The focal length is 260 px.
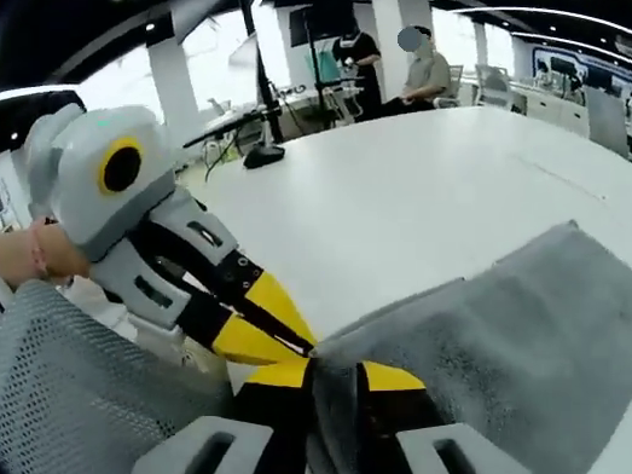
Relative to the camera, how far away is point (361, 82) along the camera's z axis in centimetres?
199.2

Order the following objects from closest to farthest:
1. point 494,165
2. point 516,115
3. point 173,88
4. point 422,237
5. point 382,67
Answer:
point 422,237
point 494,165
point 516,115
point 173,88
point 382,67

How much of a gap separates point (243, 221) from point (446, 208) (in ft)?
0.910

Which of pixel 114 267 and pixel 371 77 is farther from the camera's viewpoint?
pixel 371 77

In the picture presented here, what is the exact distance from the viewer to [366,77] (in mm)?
1971

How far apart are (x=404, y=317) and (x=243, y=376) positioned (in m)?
0.128

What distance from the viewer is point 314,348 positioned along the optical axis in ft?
0.424

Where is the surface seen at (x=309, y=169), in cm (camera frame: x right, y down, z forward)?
(-1.2, -12.7, 47.1)

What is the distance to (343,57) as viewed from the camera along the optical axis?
1979mm

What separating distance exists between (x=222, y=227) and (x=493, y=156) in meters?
0.503

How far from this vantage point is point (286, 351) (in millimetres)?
118

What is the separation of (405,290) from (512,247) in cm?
13.5

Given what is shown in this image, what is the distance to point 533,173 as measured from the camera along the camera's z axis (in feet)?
1.061

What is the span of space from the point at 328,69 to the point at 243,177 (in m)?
1.453

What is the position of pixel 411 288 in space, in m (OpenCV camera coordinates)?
(0.081, 0.044, 0.205)

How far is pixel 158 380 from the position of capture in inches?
4.84

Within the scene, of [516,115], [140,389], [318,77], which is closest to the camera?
[140,389]

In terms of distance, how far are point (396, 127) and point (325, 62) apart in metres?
1.254

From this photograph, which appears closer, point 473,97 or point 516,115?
point 516,115

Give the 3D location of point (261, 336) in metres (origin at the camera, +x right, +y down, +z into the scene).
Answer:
(-0.027, 0.049, 0.118)

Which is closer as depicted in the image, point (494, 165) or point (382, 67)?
point (494, 165)

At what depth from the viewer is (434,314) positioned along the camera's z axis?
154 mm

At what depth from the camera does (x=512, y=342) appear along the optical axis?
0.412 ft
